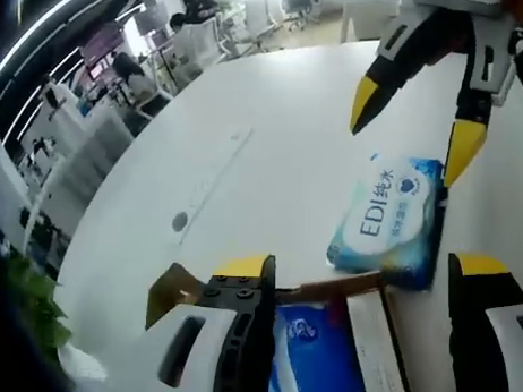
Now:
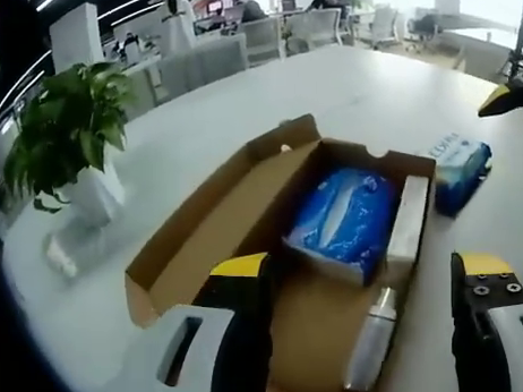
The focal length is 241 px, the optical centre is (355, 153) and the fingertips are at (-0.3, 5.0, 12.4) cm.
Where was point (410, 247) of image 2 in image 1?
out of view
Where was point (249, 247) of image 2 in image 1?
out of view
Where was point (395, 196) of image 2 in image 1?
[344, 333]
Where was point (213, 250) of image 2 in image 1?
out of view
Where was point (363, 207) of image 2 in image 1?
[313, 365]
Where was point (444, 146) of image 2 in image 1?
[379, 208]
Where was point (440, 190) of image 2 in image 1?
[400, 276]
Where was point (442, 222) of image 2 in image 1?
[417, 298]
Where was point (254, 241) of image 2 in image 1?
out of view
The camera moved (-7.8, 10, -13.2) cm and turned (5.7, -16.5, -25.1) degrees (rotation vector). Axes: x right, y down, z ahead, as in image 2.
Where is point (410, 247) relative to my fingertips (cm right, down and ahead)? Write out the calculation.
Same point in image 1: out of view, so can't triangulate
Estimated depth ≈ 21.1 cm
Right of the camera ≈ 5.2 cm
Down from the camera ≈ 8.9 cm
Offset = (right, down, depth) - fingertips = (5.2, 8.9, 21.1) - (-0.3, 5.0, 12.4) = (5.5, 3.9, 8.7) cm
Between the fingers? no
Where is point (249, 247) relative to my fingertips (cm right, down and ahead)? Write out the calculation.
Same point in image 1: out of view, so can't triangulate
Estimated depth ≈ 19.4 cm
Right of the camera ≈ -9.8 cm
Down from the camera ≈ 8.7 cm
Offset = (right, down, depth) - fingertips = (-9.8, 8.7, 19.4) - (-0.3, 5.0, 12.4) = (-9.5, 3.7, 7.0) cm
Between the fingers? no
